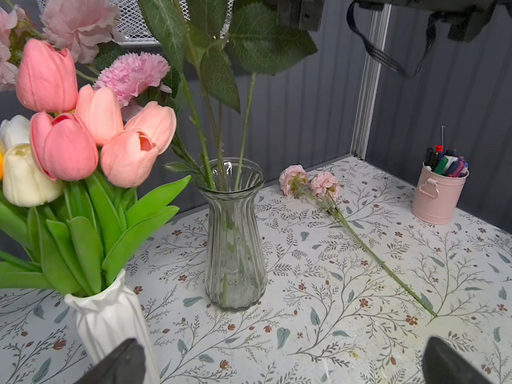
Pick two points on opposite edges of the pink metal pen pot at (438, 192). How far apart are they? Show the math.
Real size ≈ 11.0 cm
Opposite edges: (429, 223), (444, 176)
Size in the image = √((444 - 429)² + (223 - 176)²) = 49 px
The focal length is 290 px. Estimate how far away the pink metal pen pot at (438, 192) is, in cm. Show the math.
Distance from the camera = focal length · real size / size in the image = 290 · 11.0 / 49 = 65.1 cm
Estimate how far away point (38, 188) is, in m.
0.203
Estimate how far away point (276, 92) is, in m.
0.712
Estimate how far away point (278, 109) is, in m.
0.739
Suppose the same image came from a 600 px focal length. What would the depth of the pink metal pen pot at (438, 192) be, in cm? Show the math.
Distance from the camera = focal length · real size / size in the image = 600 · 11.0 / 49 = 134.7 cm
